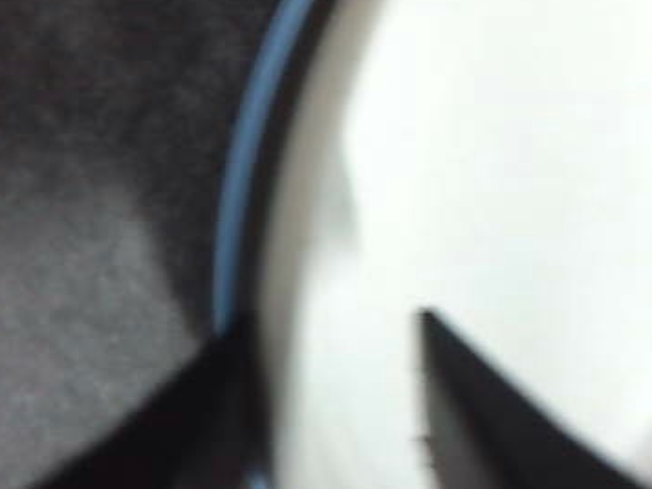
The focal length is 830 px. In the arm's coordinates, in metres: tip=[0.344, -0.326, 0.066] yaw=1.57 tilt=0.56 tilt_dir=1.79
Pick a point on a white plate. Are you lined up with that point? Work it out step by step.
White plate: pixel (605, 97)
Spot straight below the gripper: (262, 269)
Gap right in the picture ~ 0.082 m
Gap up in the picture ~ 0.022 m
Picture right, in the arm's axes = (cos(yaw), sin(yaw)) = (cos(1.57), sin(1.57)) = (0.001, 1.000)
Picture up, in the arm's axes = (-sin(yaw), cos(yaw)) = (-1.000, 0.001)
Move = gap right * picture right + gap up * picture up = 0.082 * (0.001, 1.000) + 0.022 * (-1.000, 0.001) = (-0.022, 0.082) m
New position = tip + move = (0.344, -0.326) + (-0.022, 0.082) = (0.322, -0.244) m
Distance to move = sqrt((-0.022)**2 + 0.082**2) = 0.085 m
Lined up (within 0.02 m)? 0.085 >= 0.02, so no
